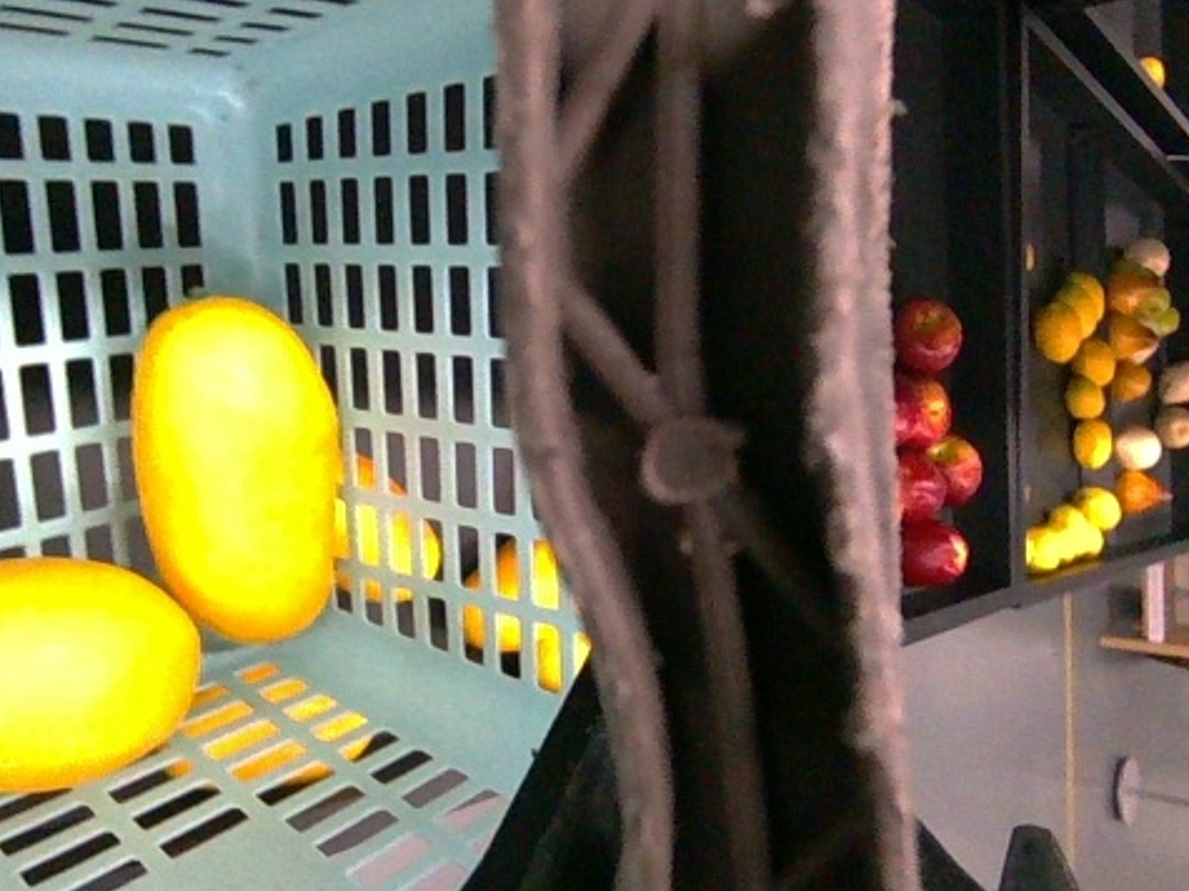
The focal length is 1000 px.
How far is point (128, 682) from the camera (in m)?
0.26
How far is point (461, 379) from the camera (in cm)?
29.3
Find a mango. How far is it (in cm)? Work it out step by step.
Position in the image: (236, 464)
Edges: (237, 299), (237, 639)
Apparent span = 639 - 299 = 340 px
Real span ~ 10.1 cm
Depth = focal length * real span / apparent span = 1000 * 10.1 / 340 = 29.7 cm
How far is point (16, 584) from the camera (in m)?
0.26
